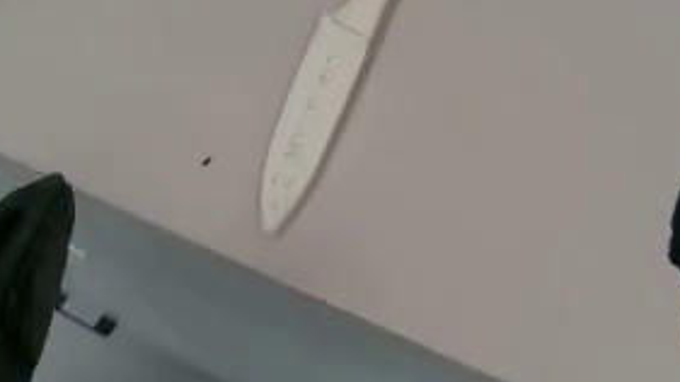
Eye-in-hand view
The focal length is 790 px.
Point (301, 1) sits 35.6 centimeters from the camera.
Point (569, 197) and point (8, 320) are 24.7 centimeters apart.
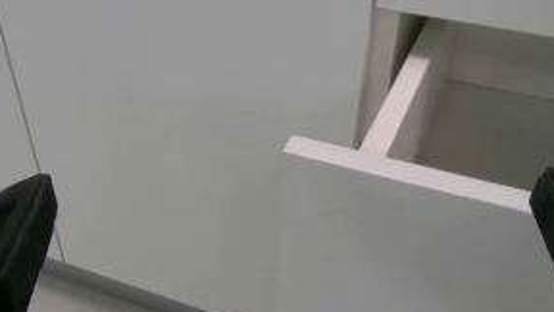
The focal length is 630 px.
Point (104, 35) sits 59.1 centimeters from the camera.
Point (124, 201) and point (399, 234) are 43.2 centimeters apart.
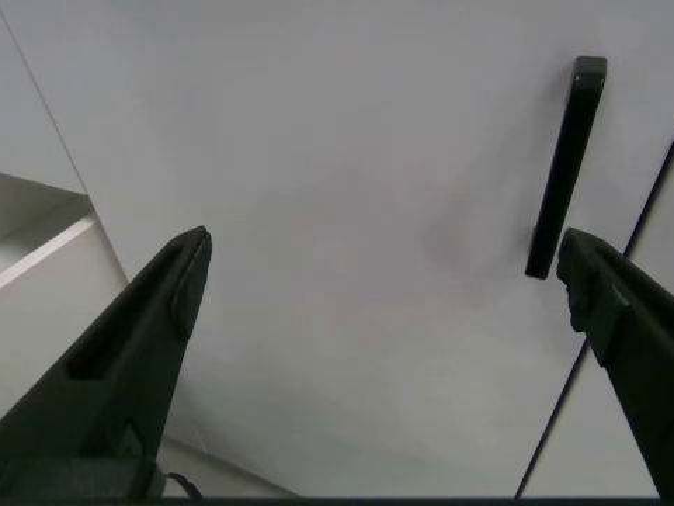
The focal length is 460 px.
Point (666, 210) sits 19.6 centimeters from the camera.
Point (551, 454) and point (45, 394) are 34.9 centimeters apart.
